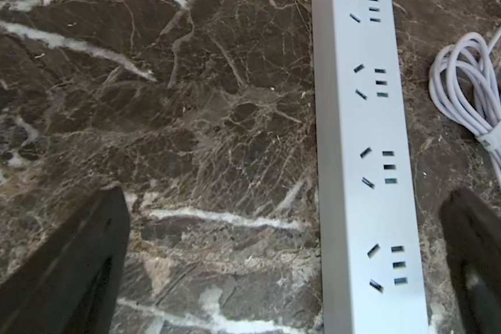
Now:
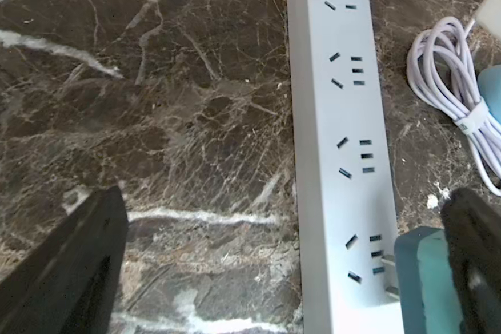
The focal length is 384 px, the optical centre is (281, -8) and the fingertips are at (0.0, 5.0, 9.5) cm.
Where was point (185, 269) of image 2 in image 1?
[211, 268]
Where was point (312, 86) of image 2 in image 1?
[336, 96]
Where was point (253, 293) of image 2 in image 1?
[275, 296]
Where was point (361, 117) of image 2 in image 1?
[384, 129]
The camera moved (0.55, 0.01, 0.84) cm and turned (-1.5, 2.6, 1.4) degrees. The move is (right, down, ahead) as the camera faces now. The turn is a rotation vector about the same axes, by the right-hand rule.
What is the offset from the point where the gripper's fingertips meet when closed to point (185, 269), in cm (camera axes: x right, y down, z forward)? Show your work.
In image 1: (211, 268)
Lens distortion: small
With the camera's turn undone = (211, 268) rotated by (1.5, -2.6, -1.4) degrees = (201, 257)
Shift in x = 201 − 185 = 16 px
Pixels from centre = 201 − 281 = -80 px
Depth = (focal length × move right − pixels from centre × move ahead) ÷ shift = (384 × 0.55 − (-80) × 0.84) ÷ 16 = (211.2 − (-67.2)) ÷ 16 = 278.4 ÷ 16 = 17.4 cm
Right of the camera ≈ -4.3 cm
Down from the camera ≈ 11.7 cm
Offset = (right, down, depth) − fingertips = (-4.3, 11.7, 17.4) − (0.0, 5.0, 9.5) = (-4.3, 6.7, 7.9) cm
Between the fingers? no
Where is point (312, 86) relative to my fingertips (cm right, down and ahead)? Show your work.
In image 1: (336, 96)
Lens distortion: small
With the camera's turn undone = (336, 96) rotated by (1.5, -2.6, -1.4) degrees = (320, 84)
Shift in x = 320 − 312 = 8 px, too small to triangulate
Depth ≈ 20.4 cm
Right of the camera ≈ 1.7 cm
Down from the camera ≈ 4.6 cm
Offset = (right, down, depth) − fingertips = (1.7, 4.6, 20.4) − (0.0, 5.0, 9.5) = (1.7, -0.4, 10.9) cm
Between the fingers? no
